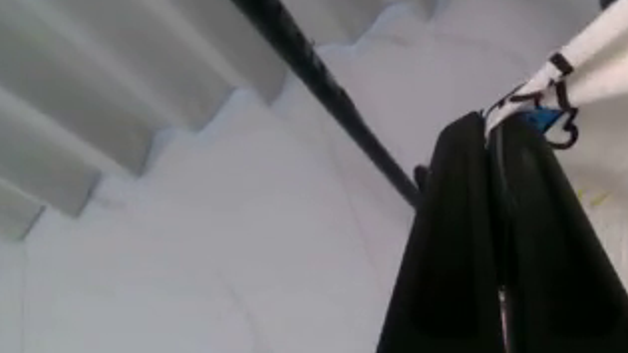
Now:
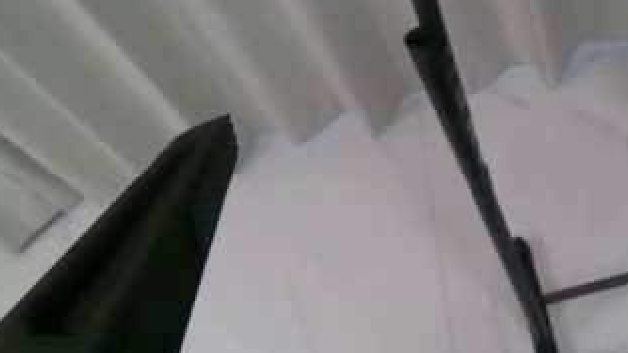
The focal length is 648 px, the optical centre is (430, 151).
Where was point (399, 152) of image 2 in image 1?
[295, 115]
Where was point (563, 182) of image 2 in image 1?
[452, 106]
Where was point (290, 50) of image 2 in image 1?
[160, 39]
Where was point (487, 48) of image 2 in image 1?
out of view
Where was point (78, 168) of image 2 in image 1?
out of view
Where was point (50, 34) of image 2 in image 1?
out of view
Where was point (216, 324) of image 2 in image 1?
[152, 320]
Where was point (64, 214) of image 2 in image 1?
out of view
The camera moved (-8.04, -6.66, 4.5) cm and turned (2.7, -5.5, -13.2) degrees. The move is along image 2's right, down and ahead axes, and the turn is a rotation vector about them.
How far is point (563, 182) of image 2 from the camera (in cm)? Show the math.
Same point in image 1: (452, 106)
Lens distortion: small
With the camera's turn undone = (452, 106) rotated by (-2.7, 5.5, 13.2) degrees = (520, 150)
Disparity in x = 520 - 563 = -43 px
Pixels from centre = 520 - 430 = 90 px
Depth = (focal length * move right - pixels from centre * move ahead) / disparity = (648 * (-8.04) - 90 * 4.5) / (-43) = (-5209.92 - 405) / (-43) = -5614.92 / (-43) = 130.6 cm
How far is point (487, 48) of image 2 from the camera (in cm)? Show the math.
Same point in image 1: out of view, so can't triangulate
Estimated depth: about 144.9 cm
